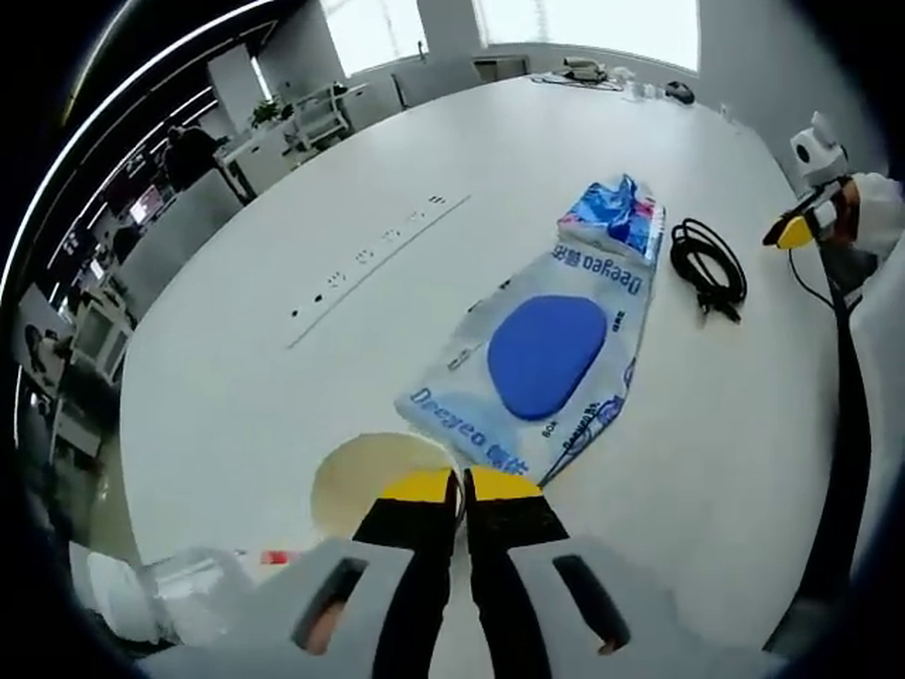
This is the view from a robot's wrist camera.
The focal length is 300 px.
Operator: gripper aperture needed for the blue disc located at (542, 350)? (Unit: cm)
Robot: 7.1 centimeters, roughly.
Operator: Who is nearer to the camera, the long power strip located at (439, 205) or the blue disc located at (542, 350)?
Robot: The blue disc is closer.
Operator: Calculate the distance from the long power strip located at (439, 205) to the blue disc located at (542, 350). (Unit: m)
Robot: Around 0.246 meters, point to point.
